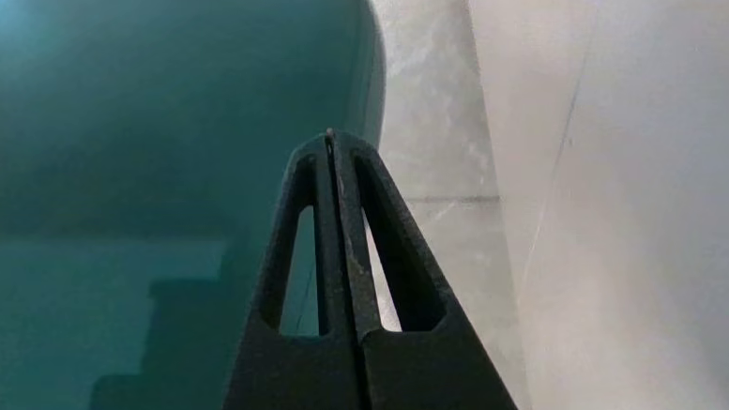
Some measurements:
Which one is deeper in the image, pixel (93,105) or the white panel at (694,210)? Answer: The white panel at (694,210).
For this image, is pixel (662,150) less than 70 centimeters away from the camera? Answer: Yes.
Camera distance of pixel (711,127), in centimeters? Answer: ~25.7 centimeters.
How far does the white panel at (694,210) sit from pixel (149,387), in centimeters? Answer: ~23.2 centimeters.
